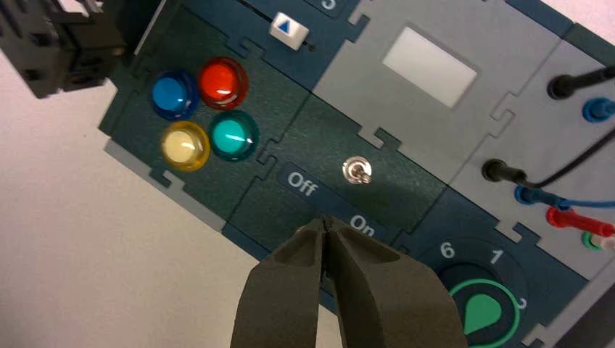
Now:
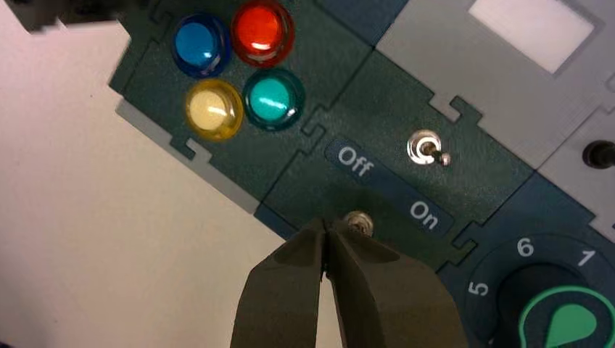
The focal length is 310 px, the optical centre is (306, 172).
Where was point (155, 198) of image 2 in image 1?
[141, 225]
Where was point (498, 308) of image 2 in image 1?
hidden
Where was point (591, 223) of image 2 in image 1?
[496, 227]
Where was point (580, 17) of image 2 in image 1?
[465, 66]
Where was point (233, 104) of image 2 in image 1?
[201, 141]
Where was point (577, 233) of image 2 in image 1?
[486, 236]
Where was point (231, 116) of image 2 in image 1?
[199, 150]
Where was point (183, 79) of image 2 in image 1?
[159, 121]
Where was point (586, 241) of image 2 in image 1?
[494, 242]
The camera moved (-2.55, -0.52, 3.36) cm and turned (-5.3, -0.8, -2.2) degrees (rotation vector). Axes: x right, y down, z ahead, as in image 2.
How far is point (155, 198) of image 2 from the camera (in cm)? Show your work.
In image 1: (141, 225)
Lens distortion: small
With the camera's turn undone = (141, 225) rotated by (5.3, 0.8, 2.2) degrees = (147, 189)
Parallax in y = 189 - 198 = -9 px, too small to triangulate
Estimated depth ≈ 28.3 cm
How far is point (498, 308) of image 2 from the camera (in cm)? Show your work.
In image 1: hidden, so can't triangulate
Estimated depth ≈ 16.5 cm
